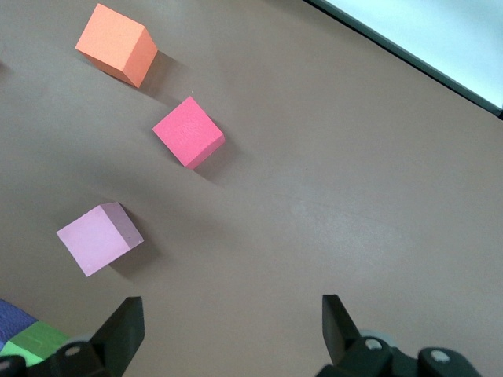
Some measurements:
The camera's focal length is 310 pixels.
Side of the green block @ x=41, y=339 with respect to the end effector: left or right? left
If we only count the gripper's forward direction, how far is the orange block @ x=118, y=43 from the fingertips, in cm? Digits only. 21.2
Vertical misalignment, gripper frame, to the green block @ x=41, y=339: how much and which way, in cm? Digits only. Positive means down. 15.1
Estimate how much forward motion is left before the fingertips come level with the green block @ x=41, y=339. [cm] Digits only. 19.8
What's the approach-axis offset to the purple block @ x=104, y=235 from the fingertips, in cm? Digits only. 18.7
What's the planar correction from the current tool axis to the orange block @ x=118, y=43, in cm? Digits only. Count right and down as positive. [-14.3, -20.6]
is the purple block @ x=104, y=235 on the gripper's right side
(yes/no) No
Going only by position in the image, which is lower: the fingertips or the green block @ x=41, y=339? The green block @ x=41, y=339
